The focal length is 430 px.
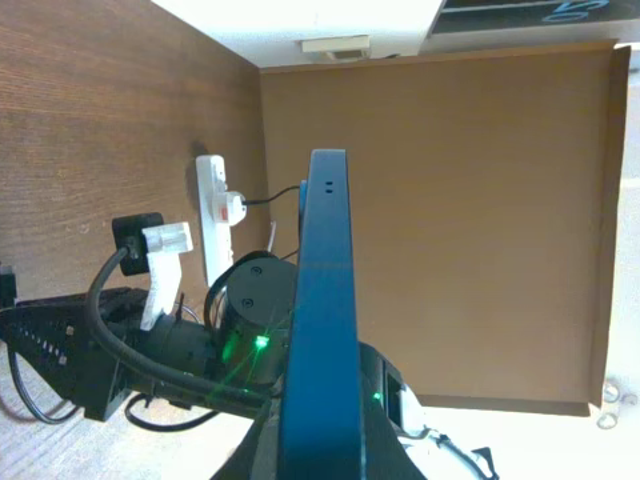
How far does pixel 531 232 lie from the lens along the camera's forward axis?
965 mm

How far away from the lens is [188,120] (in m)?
0.634

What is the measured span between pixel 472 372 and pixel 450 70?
71.6 centimetres

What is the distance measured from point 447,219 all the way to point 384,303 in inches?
9.83

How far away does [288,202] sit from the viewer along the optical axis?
1055mm

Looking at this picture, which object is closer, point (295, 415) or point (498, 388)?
point (295, 415)

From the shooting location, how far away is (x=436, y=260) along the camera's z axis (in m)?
1.008

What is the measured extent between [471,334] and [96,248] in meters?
0.862

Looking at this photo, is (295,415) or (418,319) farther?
(418,319)

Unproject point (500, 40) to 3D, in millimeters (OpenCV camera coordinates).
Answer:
(378, -416, 889)

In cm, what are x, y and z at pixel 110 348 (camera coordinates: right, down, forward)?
(-12.0, 6.2, 25.0)

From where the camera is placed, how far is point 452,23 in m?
0.764

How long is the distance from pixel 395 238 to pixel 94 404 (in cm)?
81.6

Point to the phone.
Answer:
[322, 307]

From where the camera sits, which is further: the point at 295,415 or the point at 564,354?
the point at 564,354

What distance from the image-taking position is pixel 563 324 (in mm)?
983

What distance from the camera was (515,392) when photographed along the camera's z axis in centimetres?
103.6

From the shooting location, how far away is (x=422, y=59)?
974mm
